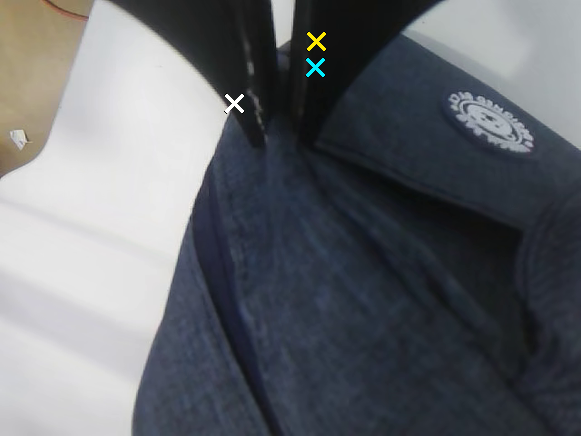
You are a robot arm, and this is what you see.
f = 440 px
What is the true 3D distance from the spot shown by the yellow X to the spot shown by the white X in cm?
2.6 cm

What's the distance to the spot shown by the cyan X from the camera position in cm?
8.0 cm

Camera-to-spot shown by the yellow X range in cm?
7.3 cm

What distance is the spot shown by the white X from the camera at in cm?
9.2 cm

